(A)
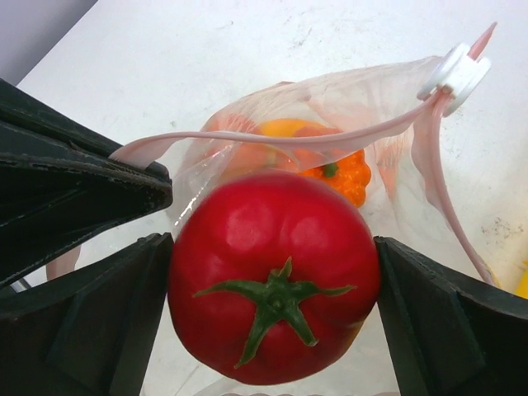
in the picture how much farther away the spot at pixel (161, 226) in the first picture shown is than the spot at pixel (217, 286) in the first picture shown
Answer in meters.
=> Roughly 0.289m
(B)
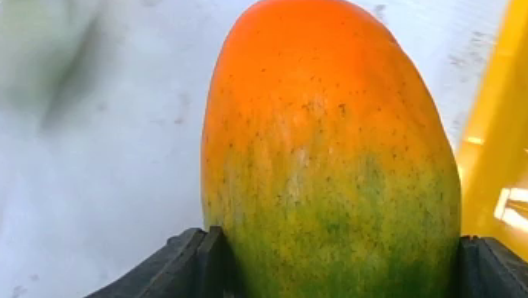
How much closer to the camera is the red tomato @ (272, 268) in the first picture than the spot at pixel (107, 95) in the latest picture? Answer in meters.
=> 0.343m
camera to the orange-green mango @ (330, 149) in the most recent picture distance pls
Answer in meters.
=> Roughly 0.125m
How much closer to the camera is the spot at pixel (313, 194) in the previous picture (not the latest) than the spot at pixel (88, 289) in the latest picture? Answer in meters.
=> 0.306m
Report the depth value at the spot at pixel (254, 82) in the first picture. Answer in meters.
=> Roughly 0.428m
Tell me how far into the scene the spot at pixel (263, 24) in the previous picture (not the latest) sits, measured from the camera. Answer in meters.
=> Roughly 0.448m
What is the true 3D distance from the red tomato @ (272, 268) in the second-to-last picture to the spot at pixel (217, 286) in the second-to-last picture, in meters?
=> Roughly 0.017m
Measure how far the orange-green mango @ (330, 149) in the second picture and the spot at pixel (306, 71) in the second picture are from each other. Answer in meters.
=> Roughly 0.017m
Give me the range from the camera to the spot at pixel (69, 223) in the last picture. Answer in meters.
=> Roughly 0.440m
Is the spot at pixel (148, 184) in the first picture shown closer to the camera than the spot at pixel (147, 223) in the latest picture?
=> Yes
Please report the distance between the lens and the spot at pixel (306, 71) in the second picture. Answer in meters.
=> Roughly 0.131m
